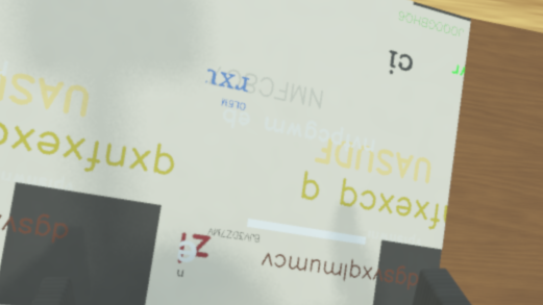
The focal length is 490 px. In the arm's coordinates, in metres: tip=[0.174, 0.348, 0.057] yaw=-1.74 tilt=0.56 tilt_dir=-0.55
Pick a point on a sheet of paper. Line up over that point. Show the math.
Sheet of paper: pixel (183, 192)
Going straight down, the gripper lands at: (207, 277)
Offset right in the image ≈ -0.009 m
Offset up in the image ≈ 0.034 m
Image right, in the arm's axes = (cos(yaw), sin(yaw)) = (cos(-1.74), sin(-1.74)) = (-0.168, -0.986)
Image up, in the arm's axes = (-sin(yaw), cos(yaw)) = (0.986, -0.168)
Move = offset right × image right + offset up × image up = -0.009 × (-0.168, -0.986) + 0.034 × (0.986, -0.168) = (0.035, 0.003) m
Goal = tip + move = (0.174, 0.348) + (0.035, 0.003) = (0.209, 0.351) m
Distance to move = √(0.035² + 0.003²) = 0.035 m
Lined up already (within 0.02 m)? 0.035 ≥ 0.02, so no
